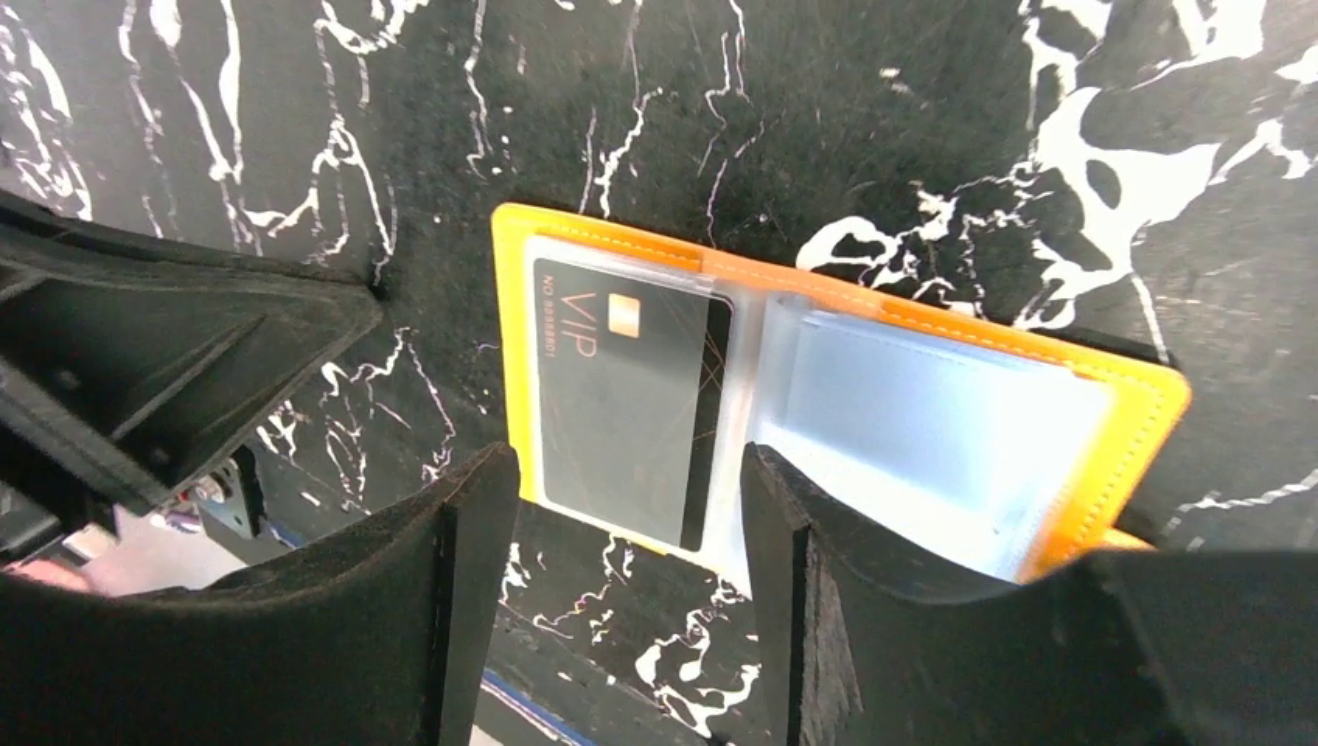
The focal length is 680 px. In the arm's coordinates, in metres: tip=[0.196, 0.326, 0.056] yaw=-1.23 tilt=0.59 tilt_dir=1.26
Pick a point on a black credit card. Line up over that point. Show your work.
Black credit card: pixel (628, 333)
Going straight down, the gripper lands at: (687, 392)
Gap right in the image ≈ -0.016 m
Gap up in the image ≈ 0.014 m
Image right, in the arm's axes = (cos(yaw), sin(yaw)) = (cos(-1.23), sin(-1.23)) = (0.334, -0.942)
Image up, in the arm's axes = (-sin(yaw), cos(yaw)) = (0.942, 0.334)
Move = gap right × image right + gap up × image up = -0.016 × (0.334, -0.942) + 0.014 × (0.942, 0.334) = (0.008, 0.020) m
Goal = tip + move = (0.196, 0.326) + (0.008, 0.020) = (0.204, 0.346) m
Length of the move = √(0.008² + 0.020²) = 0.022 m
Lined up to begin with (within 0.02 m)? 0.022 ≥ 0.02, so no
